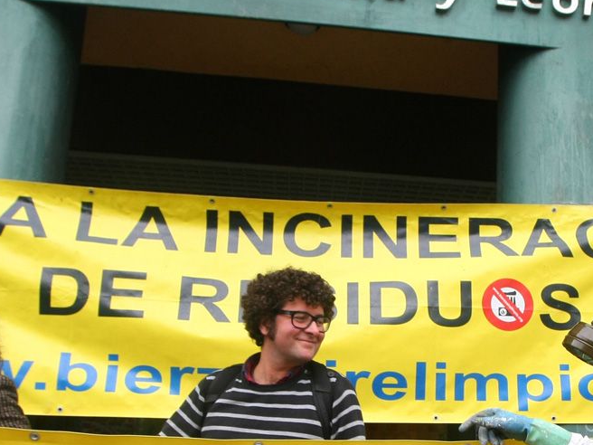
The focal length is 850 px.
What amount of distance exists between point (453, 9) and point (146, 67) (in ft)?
8.61

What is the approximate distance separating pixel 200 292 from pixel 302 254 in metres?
0.47

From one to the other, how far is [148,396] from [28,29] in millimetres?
2190

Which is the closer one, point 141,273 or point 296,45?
point 141,273

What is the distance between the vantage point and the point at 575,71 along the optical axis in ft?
15.6

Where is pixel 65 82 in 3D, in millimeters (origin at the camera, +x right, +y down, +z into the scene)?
(-1290, -783, 4802)

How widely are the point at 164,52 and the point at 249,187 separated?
1.24 metres

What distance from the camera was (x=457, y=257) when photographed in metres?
3.65

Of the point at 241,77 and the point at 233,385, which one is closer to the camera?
the point at 233,385

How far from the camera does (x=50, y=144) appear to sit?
15.3 ft

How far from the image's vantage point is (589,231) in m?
3.67

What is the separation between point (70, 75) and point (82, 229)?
4.96 feet

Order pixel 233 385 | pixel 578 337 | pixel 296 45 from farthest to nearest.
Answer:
pixel 296 45 → pixel 233 385 → pixel 578 337

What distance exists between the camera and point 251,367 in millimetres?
3279

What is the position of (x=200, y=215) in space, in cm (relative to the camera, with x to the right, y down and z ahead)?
(-42, -3, 375)

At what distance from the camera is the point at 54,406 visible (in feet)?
11.8

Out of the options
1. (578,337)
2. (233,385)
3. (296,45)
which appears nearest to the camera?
(578,337)

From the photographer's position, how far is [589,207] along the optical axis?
146 inches

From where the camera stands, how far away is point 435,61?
595 cm

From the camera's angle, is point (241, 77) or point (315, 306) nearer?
point (315, 306)

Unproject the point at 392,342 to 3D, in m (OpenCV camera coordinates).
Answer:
(0.41, 0.51, 3.62)

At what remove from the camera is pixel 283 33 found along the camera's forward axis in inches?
224

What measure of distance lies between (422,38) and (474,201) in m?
1.72
